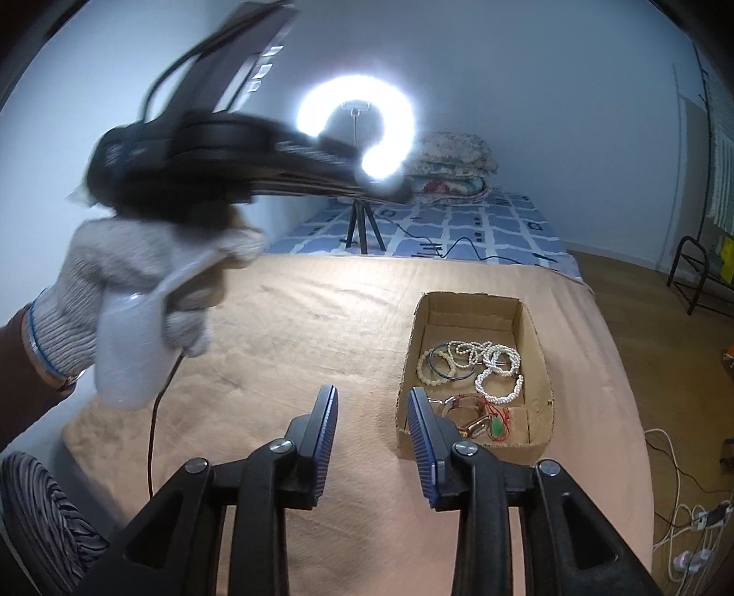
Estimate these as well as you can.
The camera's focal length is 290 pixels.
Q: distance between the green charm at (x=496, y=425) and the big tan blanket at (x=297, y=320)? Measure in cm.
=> It's about 39.2 cm.
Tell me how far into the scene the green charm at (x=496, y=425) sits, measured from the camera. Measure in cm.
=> Looks like 28.5 cm.
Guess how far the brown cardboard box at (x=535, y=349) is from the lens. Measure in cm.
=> Depth: 33.2 cm.
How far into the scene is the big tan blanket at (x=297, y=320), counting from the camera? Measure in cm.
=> About 53.4 cm from the camera.
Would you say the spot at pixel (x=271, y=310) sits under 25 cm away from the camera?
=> no
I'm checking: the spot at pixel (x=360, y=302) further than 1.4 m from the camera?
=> no
